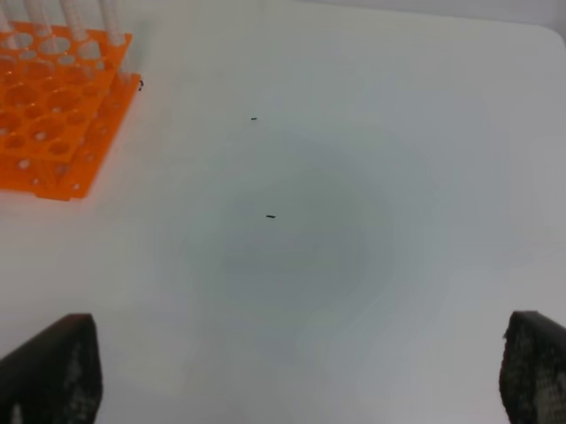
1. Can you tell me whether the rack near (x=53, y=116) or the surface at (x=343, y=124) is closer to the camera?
the rack near (x=53, y=116)
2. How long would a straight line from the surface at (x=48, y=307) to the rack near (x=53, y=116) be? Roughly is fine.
16 cm
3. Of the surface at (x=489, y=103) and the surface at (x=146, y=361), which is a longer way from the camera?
the surface at (x=489, y=103)
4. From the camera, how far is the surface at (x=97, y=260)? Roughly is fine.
43 cm
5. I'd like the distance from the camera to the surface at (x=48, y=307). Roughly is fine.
40 cm
